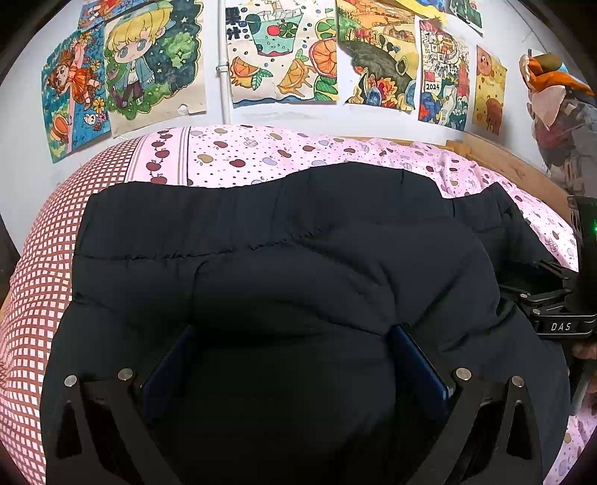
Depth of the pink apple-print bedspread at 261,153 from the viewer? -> 27.0 cm
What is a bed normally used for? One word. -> Sleeping
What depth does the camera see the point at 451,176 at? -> 31.1 cm
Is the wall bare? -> No, colorful drawings are stuck on it.
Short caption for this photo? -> Black padded fabric held over a bed
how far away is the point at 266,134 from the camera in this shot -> 31.3 cm
